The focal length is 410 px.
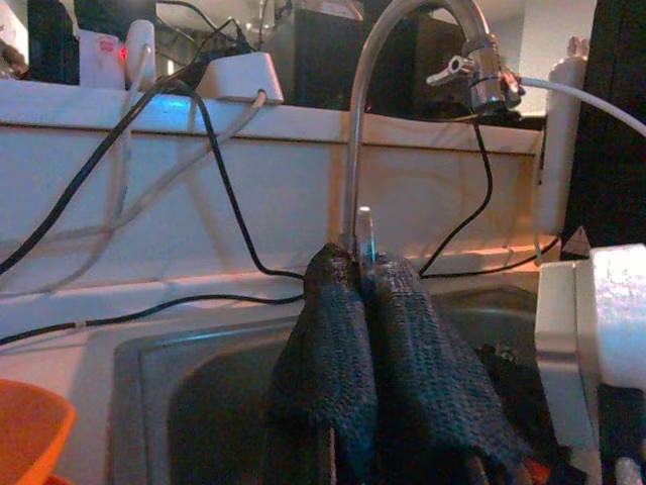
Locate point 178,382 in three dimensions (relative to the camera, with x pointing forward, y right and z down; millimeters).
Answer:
(339, -122, 116)

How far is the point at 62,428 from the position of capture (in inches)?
6.98

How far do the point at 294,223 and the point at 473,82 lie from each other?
0.27m

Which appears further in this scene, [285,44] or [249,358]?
[285,44]

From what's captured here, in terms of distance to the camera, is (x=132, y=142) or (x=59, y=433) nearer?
(x=59, y=433)

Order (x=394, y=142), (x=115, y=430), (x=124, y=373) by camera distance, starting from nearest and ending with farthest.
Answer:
(x=115, y=430) → (x=124, y=373) → (x=394, y=142)

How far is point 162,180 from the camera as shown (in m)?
0.42

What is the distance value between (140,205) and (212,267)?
0.355ft

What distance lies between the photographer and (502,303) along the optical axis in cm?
54.4

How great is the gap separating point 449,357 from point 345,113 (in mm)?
454

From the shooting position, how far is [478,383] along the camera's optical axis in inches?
2.37

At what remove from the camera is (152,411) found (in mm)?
295

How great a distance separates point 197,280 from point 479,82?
0.35 metres

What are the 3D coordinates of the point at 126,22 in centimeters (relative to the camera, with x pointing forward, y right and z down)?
(42.4, -20.7, -23.1)

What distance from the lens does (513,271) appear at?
67.0 cm

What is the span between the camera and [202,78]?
422 millimetres

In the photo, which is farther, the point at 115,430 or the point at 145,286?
the point at 145,286

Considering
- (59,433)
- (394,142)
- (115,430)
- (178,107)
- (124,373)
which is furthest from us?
(394,142)

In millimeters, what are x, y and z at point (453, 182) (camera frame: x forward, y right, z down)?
(607, 193, -91)

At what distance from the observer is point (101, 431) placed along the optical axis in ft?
0.89

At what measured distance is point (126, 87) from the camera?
43.0 centimetres

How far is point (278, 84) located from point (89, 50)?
0.20 meters
